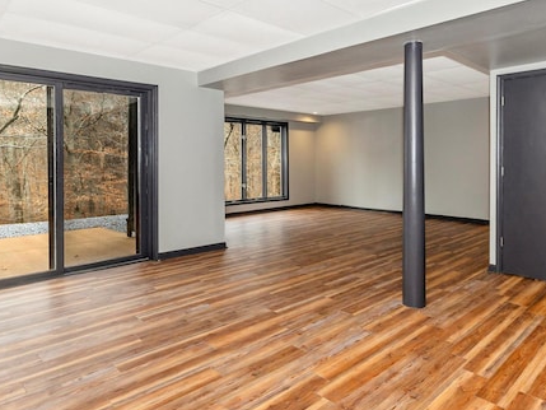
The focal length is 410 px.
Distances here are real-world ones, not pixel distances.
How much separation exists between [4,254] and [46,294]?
1.50 metres

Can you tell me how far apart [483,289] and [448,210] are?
4938 mm

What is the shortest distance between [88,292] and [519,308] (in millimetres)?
4018

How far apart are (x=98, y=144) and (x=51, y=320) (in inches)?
88.4

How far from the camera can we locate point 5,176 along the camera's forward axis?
4374mm

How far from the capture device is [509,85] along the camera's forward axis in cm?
439

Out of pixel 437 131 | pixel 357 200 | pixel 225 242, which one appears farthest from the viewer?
pixel 357 200

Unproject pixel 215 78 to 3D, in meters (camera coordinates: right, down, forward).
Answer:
(-0.73, -1.63, 5.16)

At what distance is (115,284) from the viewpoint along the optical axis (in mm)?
4435

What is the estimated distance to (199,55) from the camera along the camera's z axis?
4621mm

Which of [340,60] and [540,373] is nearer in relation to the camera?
[540,373]

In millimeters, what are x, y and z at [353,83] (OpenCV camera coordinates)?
(1300, -1969, 6435)

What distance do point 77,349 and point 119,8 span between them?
2563 millimetres

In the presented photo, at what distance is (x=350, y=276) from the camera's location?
4575mm

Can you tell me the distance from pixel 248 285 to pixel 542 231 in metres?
3.20

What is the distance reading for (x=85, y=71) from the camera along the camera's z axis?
182 inches

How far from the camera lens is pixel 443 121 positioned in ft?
28.1

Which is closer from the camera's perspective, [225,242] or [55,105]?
[55,105]

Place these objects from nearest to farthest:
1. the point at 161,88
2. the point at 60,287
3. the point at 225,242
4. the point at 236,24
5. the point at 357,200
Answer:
the point at 236,24 < the point at 60,287 < the point at 161,88 < the point at 225,242 < the point at 357,200

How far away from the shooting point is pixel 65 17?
3414 mm

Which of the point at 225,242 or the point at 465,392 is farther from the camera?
the point at 225,242

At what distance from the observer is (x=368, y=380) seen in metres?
2.50

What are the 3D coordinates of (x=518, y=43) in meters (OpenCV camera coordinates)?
(2.22, -1.45, 3.51)
